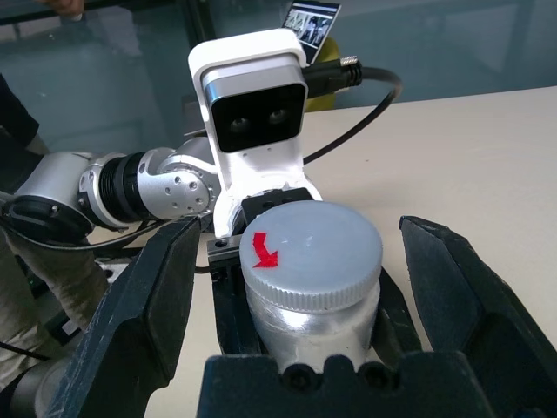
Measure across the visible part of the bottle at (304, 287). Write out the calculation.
Physical span ≈ 4.6 cm
Endpoints: (246, 295), (378, 278)
Apparent span = √((378 - 246)² + (295 - 278)²) = 133 px
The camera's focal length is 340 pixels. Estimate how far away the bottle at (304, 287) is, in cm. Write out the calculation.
Depth = focal length · physical span / apparent span = 340 · 4.6 / 133 = 11.8 cm
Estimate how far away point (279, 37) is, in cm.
17.0
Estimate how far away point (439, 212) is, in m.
0.41
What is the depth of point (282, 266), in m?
0.11
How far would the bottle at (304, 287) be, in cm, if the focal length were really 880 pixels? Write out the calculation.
Depth = focal length · physical span / apparent span = 880 · 4.6 / 133 = 30.4 cm
